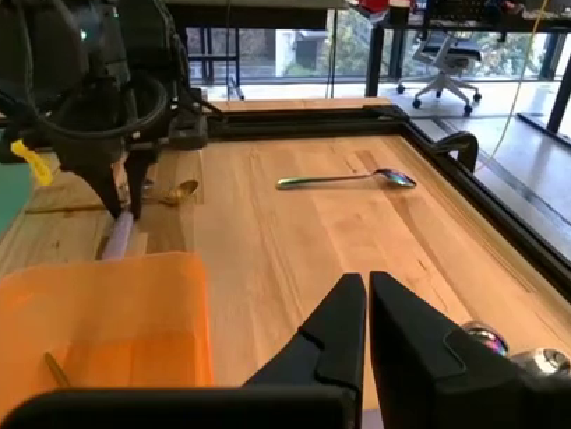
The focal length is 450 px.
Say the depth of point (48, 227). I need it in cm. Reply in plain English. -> The distance between the lens and point (48, 227) is 47.0cm.
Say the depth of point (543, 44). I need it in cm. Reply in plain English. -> The distance between the lens and point (543, 44) is 348.4cm.
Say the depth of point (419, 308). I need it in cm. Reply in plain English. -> The distance between the lens and point (419, 308) is 8.1cm.
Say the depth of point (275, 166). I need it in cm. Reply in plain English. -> The distance between the lens and point (275, 166) is 59.6cm.
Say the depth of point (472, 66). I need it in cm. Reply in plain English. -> The distance between the lens and point (472, 66) is 337.5cm.
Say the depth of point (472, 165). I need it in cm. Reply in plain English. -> The distance between the lens and point (472, 165) is 62.9cm.
